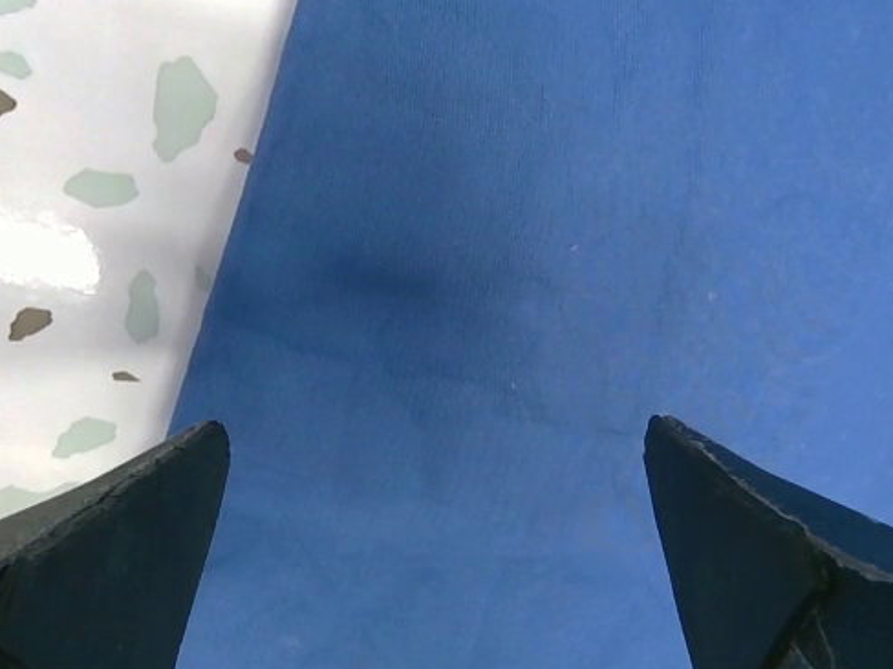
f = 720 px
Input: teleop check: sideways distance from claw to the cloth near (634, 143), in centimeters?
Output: Close to 4.8 cm right.
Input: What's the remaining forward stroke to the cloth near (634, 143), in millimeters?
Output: Looks like 70 mm.
